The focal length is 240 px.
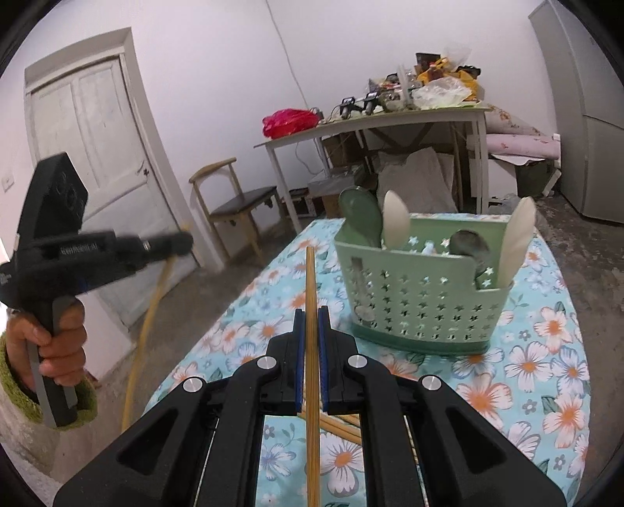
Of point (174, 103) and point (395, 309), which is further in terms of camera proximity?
point (174, 103)

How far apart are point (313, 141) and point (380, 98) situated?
770 millimetres

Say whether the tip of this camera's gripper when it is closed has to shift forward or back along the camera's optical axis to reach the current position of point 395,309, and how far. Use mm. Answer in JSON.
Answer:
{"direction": "forward", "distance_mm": 100}

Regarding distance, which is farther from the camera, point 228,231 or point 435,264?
point 228,231

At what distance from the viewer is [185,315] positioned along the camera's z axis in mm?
1304

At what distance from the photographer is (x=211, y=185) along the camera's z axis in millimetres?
1548

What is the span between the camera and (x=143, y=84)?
0.963m

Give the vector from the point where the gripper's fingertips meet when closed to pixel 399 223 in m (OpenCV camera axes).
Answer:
(0.074, -0.065, 0.058)

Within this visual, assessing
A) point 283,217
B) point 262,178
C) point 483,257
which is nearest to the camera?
point 483,257

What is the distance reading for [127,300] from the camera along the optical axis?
1341 mm

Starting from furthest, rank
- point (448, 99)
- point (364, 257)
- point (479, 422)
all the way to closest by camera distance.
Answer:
point (448, 99)
point (364, 257)
point (479, 422)

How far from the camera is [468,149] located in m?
1.307

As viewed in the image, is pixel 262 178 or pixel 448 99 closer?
pixel 448 99

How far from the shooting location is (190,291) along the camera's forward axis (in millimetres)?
1538

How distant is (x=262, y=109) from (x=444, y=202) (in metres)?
1.662

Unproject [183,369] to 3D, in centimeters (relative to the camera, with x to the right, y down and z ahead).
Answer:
(-19.8, 17.6, 31.2)

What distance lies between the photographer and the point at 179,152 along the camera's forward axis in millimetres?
1313

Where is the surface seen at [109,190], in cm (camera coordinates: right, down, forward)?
(-134.3, -45.9, 115.4)

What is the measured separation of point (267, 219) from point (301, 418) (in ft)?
6.239

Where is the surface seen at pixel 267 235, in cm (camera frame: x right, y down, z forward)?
(-33.6, -18.3, 193.7)

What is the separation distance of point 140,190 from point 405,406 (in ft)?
6.091

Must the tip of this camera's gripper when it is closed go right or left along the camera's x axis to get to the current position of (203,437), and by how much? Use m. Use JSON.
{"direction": "left", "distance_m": 0.032}

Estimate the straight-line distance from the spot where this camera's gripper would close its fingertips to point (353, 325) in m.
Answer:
0.181

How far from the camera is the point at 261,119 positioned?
181.0 centimetres

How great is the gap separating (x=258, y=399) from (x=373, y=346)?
231 millimetres

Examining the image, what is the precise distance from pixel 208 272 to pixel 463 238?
177.0 cm

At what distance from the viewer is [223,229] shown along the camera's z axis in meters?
1.640
